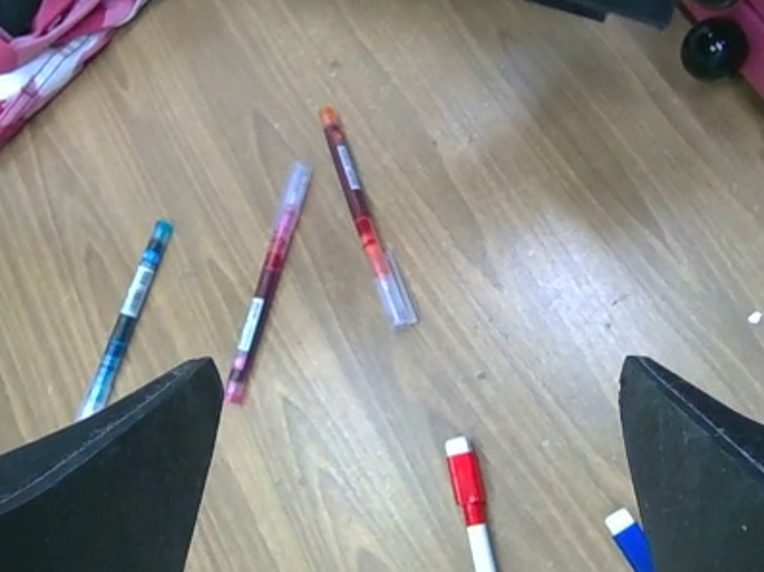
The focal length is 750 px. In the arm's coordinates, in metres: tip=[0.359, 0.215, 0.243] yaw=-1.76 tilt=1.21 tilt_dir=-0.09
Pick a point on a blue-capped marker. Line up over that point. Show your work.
Blue-capped marker: at (627, 532)
Where the gripper would land: (561, 463)
Error right in the picture ≈ 0.028 m
Error up in the picture ≈ -0.031 m
Picture right, in the arm's axes = (cos(yaw), sin(yaw)) = (cos(-1.76), sin(-1.76)) = (-0.188, -0.982)
Picture up, in the arm's axes = (-sin(yaw), cos(yaw)) = (0.982, -0.188)
Move = error right * picture right + error up * picture up = 0.028 * (-0.188, -0.982) + (-0.031) * (0.982, -0.188) = (-0.036, -0.022) m
Target = tip + move = (0.359, 0.215) + (-0.036, -0.022) = (0.323, 0.193) m
Length of the move = sqrt((-0.036)^2 + (-0.022)^2) = 0.042 m
Lined up before the move (within 0.02 m)? 0.042 >= 0.02, so no
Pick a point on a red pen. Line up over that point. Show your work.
Red pen: at (393, 297)
Where the gripper would land: (561, 463)
Error right in the picture ≈ -0.083 m
Error up in the picture ≈ 0.088 m
Picture right, in the arm's axes = (cos(yaw), sin(yaw)) = (cos(-1.76), sin(-1.76)) = (-0.188, -0.982)
Picture up, in the arm's axes = (-sin(yaw), cos(yaw)) = (0.982, -0.188)
Move = error right * picture right + error up * picture up = -0.083 * (-0.188, -0.982) + 0.088 * (0.982, -0.188) = (0.102, 0.065) m
Target = tip + move = (0.359, 0.215) + (0.102, 0.065) = (0.461, 0.280) m
Length of the move = sqrt(0.102^2 + 0.065^2) = 0.121 m
Lined up before the move (within 0.02 m)? 0.121 >= 0.02, so no
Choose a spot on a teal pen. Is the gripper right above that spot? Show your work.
Teal pen: at (125, 326)
Where the gripper would land: (561, 463)
Error right in the picture ≈ -0.251 m
Error up in the picture ≈ 0.085 m
Picture right, in the arm's axes = (cos(yaw), sin(yaw)) = (cos(-1.76), sin(-1.76)) = (-0.188, -0.982)
Picture up, in the arm's axes = (-sin(yaw), cos(yaw)) = (0.982, -0.188)
Move = error right * picture right + error up * picture up = -0.251 * (-0.188, -0.982) + 0.085 * (0.982, -0.188) = (0.131, 0.231) m
Target = tip + move = (0.359, 0.215) + (0.131, 0.231) = (0.490, 0.446) m
Length of the move = sqrt(0.131^2 + 0.231^2) = 0.266 m
Lined up (within 0.02 m)? 0.266 >= 0.02, so no
